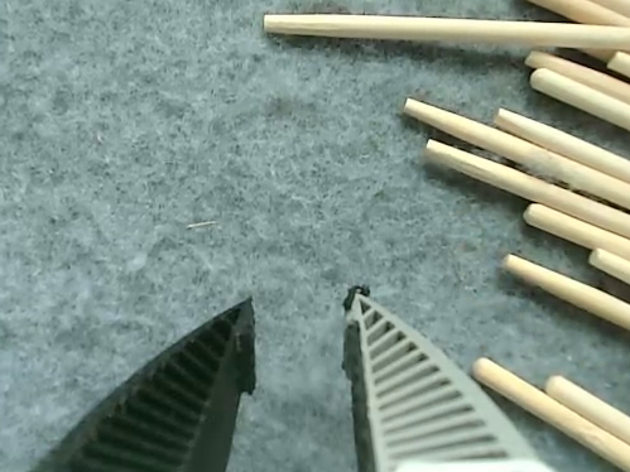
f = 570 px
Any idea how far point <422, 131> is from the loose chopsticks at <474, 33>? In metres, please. ~0.027 metres
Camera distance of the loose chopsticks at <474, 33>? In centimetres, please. ~14.6 centimetres
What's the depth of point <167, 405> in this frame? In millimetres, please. ~93 millimetres
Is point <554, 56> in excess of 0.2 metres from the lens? No
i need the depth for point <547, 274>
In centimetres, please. ~14.0 centimetres
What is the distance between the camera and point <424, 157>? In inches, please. ~5.8 inches
